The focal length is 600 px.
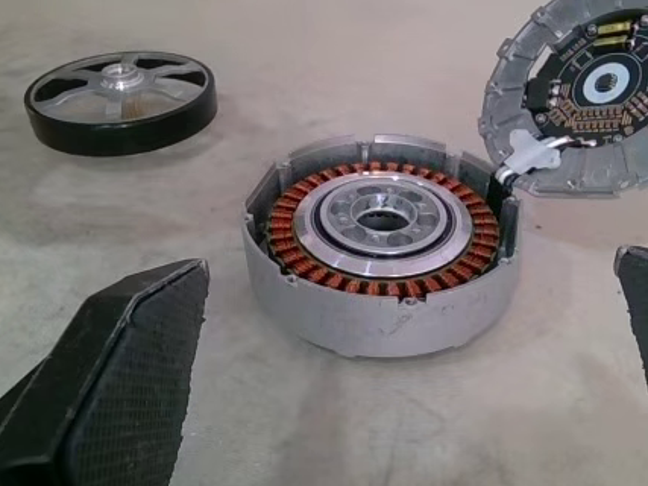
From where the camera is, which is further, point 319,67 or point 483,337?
point 319,67

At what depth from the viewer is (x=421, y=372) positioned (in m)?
0.167

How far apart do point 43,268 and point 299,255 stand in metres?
0.096

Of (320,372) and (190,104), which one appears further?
(190,104)

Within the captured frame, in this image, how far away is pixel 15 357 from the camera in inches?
7.00

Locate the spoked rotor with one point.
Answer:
[120, 104]

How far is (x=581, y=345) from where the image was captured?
172mm

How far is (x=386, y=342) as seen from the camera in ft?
0.535

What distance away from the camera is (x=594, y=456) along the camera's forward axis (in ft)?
0.472

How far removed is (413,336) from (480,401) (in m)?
0.025

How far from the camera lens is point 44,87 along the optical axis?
288mm

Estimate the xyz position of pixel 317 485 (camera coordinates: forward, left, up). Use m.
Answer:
(0.142, 0.001, -0.057)

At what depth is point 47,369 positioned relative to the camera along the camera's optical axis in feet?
0.217

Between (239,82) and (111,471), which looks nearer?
(111,471)

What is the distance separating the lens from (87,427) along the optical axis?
6.4 cm

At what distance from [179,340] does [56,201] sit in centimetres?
17.9

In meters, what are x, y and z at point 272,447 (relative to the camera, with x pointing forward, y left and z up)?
(0.151, 0.013, -0.051)

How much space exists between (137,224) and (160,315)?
0.517 ft
